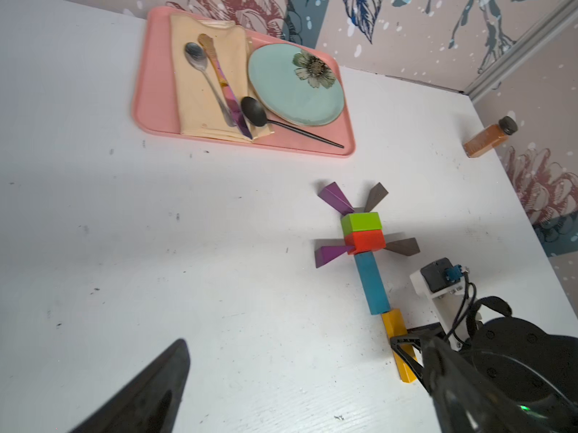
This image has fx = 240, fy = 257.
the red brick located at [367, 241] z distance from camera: 388 millimetres
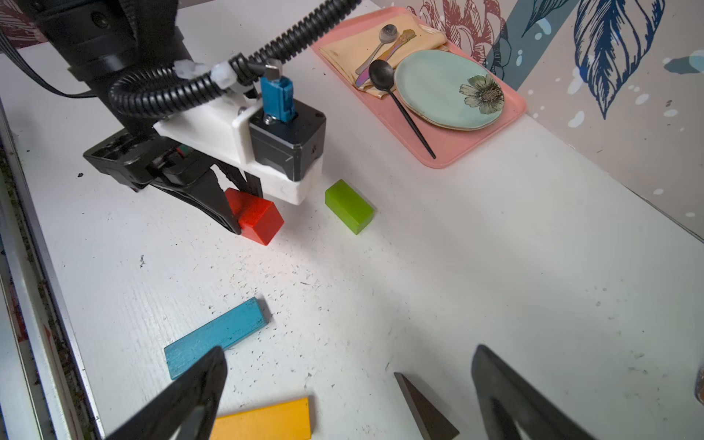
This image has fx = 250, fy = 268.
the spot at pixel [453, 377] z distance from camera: 261 millimetres
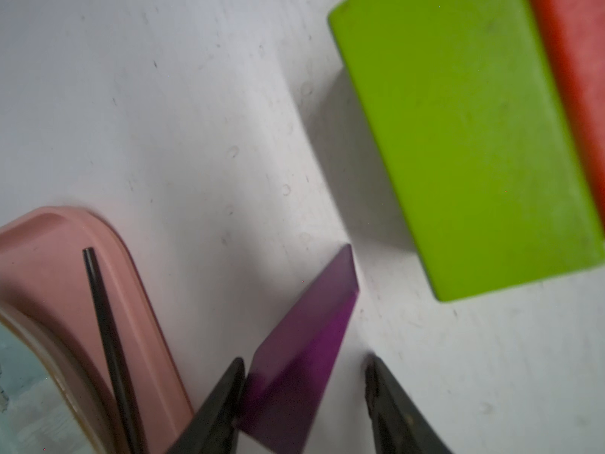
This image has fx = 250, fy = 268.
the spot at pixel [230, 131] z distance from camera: 94 millimetres
